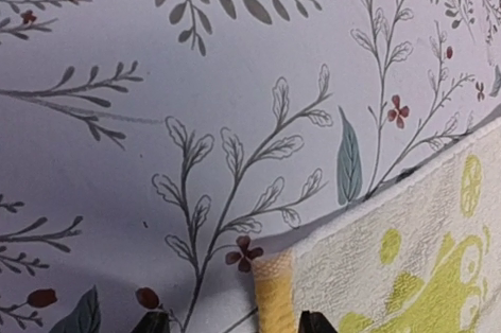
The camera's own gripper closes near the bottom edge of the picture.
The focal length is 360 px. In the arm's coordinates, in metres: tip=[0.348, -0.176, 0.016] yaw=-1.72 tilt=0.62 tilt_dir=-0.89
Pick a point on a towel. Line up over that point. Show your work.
Towel: pixel (443, 280)
Spot straight below the gripper: (214, 308)
Offset right in the image ≈ 0.126 m
Offset up in the image ≈ -0.017 m (measured parallel to the ground, though from here the point appears above the landing spot)
Image right, in the arm's axes = (cos(yaw), sin(yaw)) = (cos(-1.72), sin(-1.72)) = (-0.149, -0.989)
Image up, in the arm's axes = (-sin(yaw), cos(yaw)) = (0.989, -0.149)
Move = offset right · image right + offset up · image up = 0.126 · (-0.149, -0.989) + (-0.017) · (0.989, -0.149) = (-0.036, -0.122) m
Goal = tip + move = (0.348, -0.176) + (-0.036, -0.122) = (0.312, -0.298) m
Length of the move = √((-0.036)² + (-0.122)²) = 0.127 m
Already lined up (within 0.02 m)? 0.127 ≥ 0.02, so no
